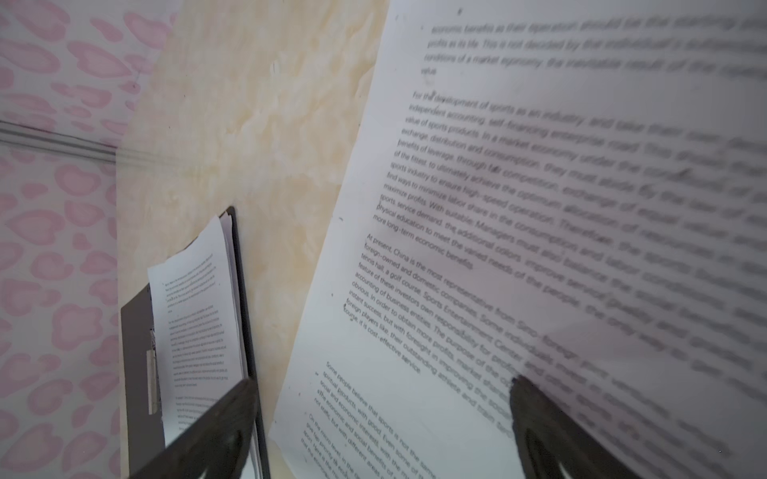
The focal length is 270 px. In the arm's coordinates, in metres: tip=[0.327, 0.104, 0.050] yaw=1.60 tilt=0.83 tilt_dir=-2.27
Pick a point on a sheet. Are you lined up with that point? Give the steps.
Sheet: pixel (547, 238)
Spot straight below the gripper: (432, 358)
Offset right in the image ≈ 0.047 m
Offset up in the image ≈ 0.051 m
Image right, in the arm's axes = (cos(yaw), sin(yaw)) = (cos(1.60), sin(1.60)) = (-0.029, 1.000)
Image up, in the arm's axes = (-sin(yaw), cos(yaw)) = (-1.000, -0.029)
Move = offset right × image right + offset up × image up = 0.047 × (-0.029, 1.000) + 0.051 × (-1.000, -0.029) = (-0.052, 0.046) m
Goal = tip + move = (0.327, 0.104) + (-0.052, 0.046) = (0.275, 0.150) m
Distance to move = √((-0.052)² + 0.046²) = 0.069 m
Lined up (within 0.02 m)? 0.069 ≥ 0.02, so no
